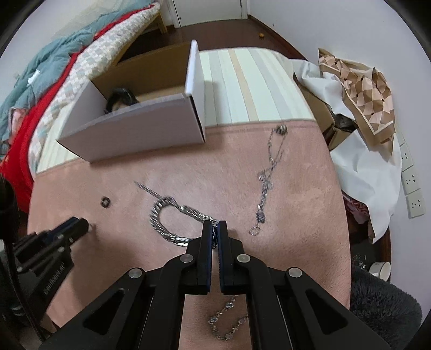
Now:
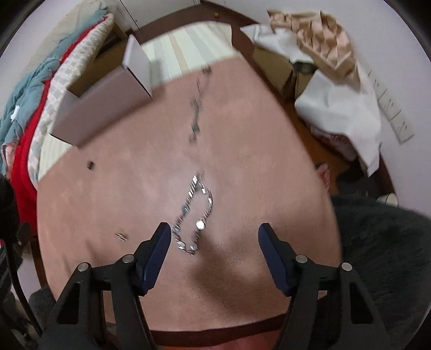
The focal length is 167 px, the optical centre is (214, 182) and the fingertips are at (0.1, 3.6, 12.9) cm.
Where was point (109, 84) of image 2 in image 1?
[157, 110]
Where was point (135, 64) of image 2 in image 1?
[197, 90]
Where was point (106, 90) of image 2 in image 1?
[150, 116]
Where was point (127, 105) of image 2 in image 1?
[170, 141]
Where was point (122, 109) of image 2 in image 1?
[163, 144]
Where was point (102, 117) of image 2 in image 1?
[131, 144]
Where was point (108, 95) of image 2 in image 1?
[149, 123]
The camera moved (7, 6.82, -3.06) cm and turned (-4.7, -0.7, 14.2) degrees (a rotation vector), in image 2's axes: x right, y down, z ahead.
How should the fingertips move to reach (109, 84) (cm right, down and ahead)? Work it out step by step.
Same point in image 1: (157, 110)
Lens distortion: too large to triangulate
Depth by eye ~ 15.2 cm
Right of the camera ~ -13.3 cm
Down from the camera ~ -12.5 cm
Offset = (right, down, depth) - fingertips = (-13.3, -12.5, 15.2) - (0.1, 3.6, 12.9) = (-13.4, -16.1, 2.3) cm
Would the fingertips close on that exact spot? no
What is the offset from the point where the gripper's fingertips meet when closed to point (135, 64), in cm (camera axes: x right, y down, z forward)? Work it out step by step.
Same point in image 1: (197, 90)
Lens distortion: too large to triangulate
Depth by eye ~ 16.6 cm
Right of the camera ~ -10.9 cm
Down from the camera ~ -16.3 cm
Offset = (right, down, depth) - fingertips = (-10.9, -16.3, 16.6) - (0.1, 3.6, 12.9) = (-11.0, -19.9, 3.7) cm
Would the fingertips close on that exact spot? no
